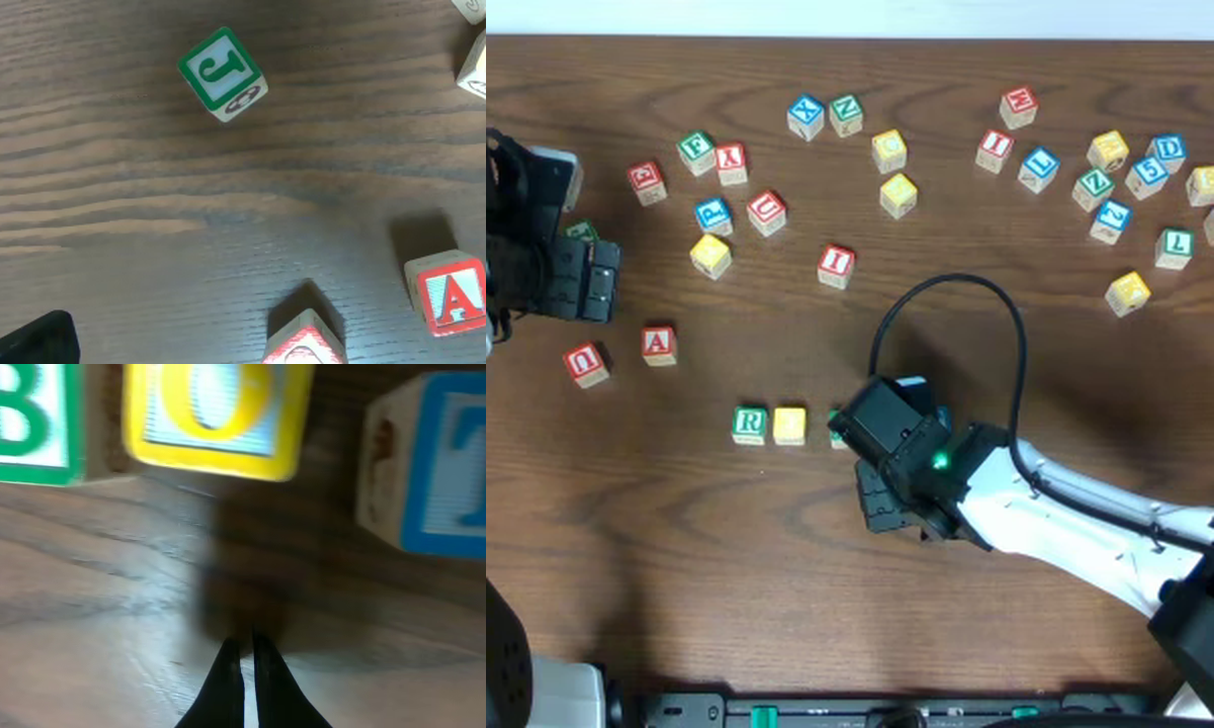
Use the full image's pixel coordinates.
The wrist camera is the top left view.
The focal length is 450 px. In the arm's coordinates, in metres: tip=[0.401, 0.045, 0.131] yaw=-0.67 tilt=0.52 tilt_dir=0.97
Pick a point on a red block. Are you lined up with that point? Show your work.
Red block: at (305, 359)
Going straight down, the gripper lands at: (299, 262)
Offset right in the picture ≈ 0.003 m
Offset up in the picture ≈ -0.040 m
Picture right, in the arm's axes = (cos(yaw), sin(yaw)) = (cos(-0.67), sin(-0.67)) = (0.784, -0.621)
Picture up, in the arm's axes = (-sin(yaw), cos(yaw)) = (0.621, 0.784)
Move = offset right * picture right + offset up * picture up = 0.003 * (0.784, -0.621) + (-0.040) * (0.621, 0.784) = (-0.022, -0.033) m
Goal = tip + move = (0.401, 0.045) + (-0.022, -0.033) = (0.379, 0.012) m
Distance to move = sqrt((-0.022)^2 + (-0.033)^2) = 0.040 m
Lined up (within 0.02 m)? 0.040 >= 0.02, so no
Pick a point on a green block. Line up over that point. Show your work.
Green block: at (221, 71)
Going straight down, the gripper lands at: (299, 262)
Offset right in the picture ≈ -0.035 m
Offset up in the picture ≈ 0.089 m
Picture right, in the arm's axes = (cos(yaw), sin(yaw)) = (cos(-0.67), sin(-0.67)) = (0.784, -0.621)
Picture up, in the arm's axes = (-sin(yaw), cos(yaw)) = (0.621, 0.784)
Move = offset right * picture right + offset up * picture up = -0.035 * (0.784, -0.621) + 0.089 * (0.621, 0.784) = (0.028, 0.092) m
Goal = tip + move = (0.401, 0.045) + (0.028, 0.092) = (0.429, 0.137) m
Distance to move = sqrt(0.028^2 + 0.092^2) = 0.096 m
Lined up to begin with (within 0.02 m)? 0.096 >= 0.02, so no
